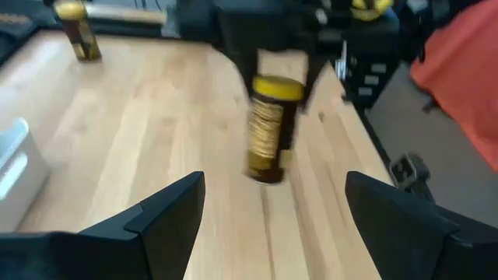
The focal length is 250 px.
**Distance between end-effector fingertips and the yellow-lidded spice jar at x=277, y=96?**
Around 0.149 metres.

